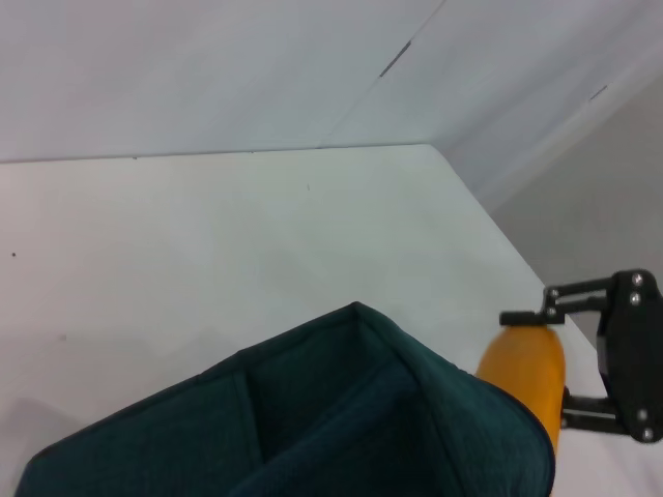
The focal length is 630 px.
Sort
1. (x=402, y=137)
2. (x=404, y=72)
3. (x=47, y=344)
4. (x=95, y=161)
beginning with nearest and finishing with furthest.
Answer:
(x=47, y=344)
(x=95, y=161)
(x=404, y=72)
(x=402, y=137)

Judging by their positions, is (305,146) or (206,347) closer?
(206,347)

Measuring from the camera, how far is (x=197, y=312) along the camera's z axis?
442 mm

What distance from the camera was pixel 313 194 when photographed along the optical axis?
0.63 m

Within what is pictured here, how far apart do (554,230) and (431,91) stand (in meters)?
0.90

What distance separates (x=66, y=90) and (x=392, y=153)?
47.7cm

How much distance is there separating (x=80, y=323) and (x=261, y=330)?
135 mm

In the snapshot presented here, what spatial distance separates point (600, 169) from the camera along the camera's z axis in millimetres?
1422

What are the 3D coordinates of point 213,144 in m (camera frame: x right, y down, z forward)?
(-0.096, -0.092, 0.545)

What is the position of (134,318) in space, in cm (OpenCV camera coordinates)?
(-12.2, 4.3, 40.6)

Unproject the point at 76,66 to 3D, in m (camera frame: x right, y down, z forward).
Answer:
(-0.144, -0.107, 0.370)

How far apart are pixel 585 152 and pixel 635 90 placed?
165mm

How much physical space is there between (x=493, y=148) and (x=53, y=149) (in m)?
0.82

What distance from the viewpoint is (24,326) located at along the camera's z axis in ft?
1.17

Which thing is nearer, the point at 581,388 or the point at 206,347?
the point at 206,347

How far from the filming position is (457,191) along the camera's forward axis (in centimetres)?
85.8

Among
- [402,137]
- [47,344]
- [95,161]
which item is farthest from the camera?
[402,137]

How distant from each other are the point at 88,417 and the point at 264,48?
10.81 inches

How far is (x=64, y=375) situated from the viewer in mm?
355

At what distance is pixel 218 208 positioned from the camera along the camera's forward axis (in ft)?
1.71

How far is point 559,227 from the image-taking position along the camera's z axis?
149.1 cm

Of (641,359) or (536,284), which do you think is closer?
(641,359)

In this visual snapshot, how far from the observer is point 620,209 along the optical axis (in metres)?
1.42
